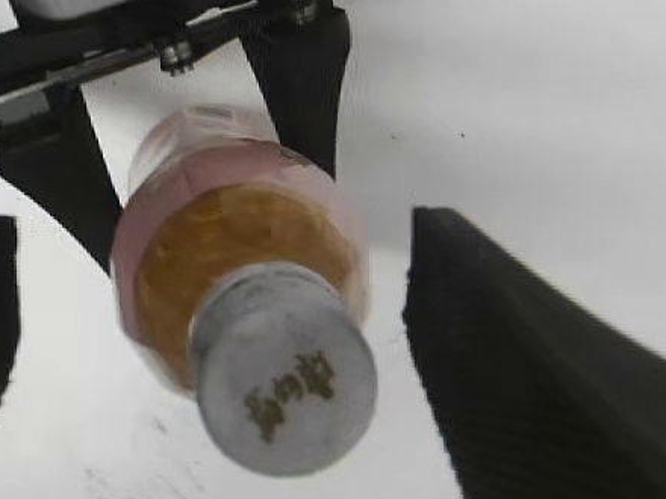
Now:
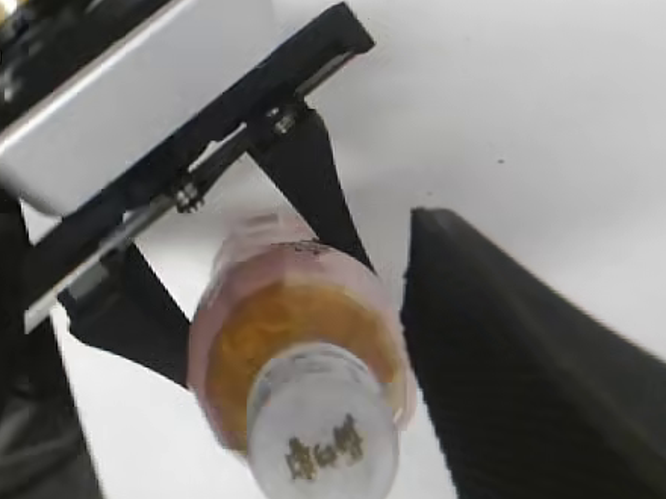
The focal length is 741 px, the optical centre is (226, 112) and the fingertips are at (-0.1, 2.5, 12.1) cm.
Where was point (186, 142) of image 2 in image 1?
out of view
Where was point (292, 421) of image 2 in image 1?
[259, 351]
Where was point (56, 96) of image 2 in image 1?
out of view
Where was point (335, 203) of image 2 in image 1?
[327, 119]
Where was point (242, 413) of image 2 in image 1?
[183, 322]
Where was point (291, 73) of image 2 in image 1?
out of view
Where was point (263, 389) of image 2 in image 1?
[225, 306]
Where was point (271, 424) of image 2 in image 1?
[234, 350]
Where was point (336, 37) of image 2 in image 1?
out of view
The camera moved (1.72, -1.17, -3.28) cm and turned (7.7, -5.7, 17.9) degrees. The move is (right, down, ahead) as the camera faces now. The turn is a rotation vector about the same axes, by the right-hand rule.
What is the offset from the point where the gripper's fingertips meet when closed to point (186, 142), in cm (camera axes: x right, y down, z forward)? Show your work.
Match in image 1: out of view, so can't triangulate
Depth ≈ 21.3 cm
Right of the camera = (x − centre x) × depth ÷ focal length = (186 − 226) × 21.3 ÷ 741 = -1.1 cm
Down from the camera = (y − centre y) × depth ÷ focal length = (142 − 112) × 21.3 ÷ 741 = 0.9 cm
From the fingertips = (right, down, depth) − fingertips = (-1.1, 0.9, 21.3) − (-0.1, 2.5, 12.1) = (-1.0, -1.6, 9.2) cm
Is that point where the fingertips would close? no
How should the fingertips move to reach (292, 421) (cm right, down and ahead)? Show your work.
Match in image 1: (259, 351)
Lens distortion: small
Corrected for the turn = (259, 351) rotated by (-7.7, 5.7, -17.9) degrees = (430, 434)
Shift in x = 430 − 292 = 138 px
Pixels from centre = 430 − 226 = 204 px
Depth = (focal length × move right − pixels from centre × move ahead) ÷ shift = (741 × 1.72 − 204 × (-3.28)) ÷ 138 = (1274.52 − (-669.12)) ÷ 138 = 1943.64 ÷ 138 = 14.1 cm
Right of the camera = (x − centre x) × depth ÷ focal length = (292 − 226) × 14.1 ÷ 741 = 1.3 cm
Down from the camera = (y − centre y) × depth ÷ focal length = (421 − 112) × 14.1 ÷ 741 = 5.9 cm
From the fingertips = (right, down, depth) − fingertips = (1.3, 5.9, 14.1) − (-0.1, 2.5, 12.1) = (1.4, 3.4, 2.0) cm
Is that point where the fingertips would close? no
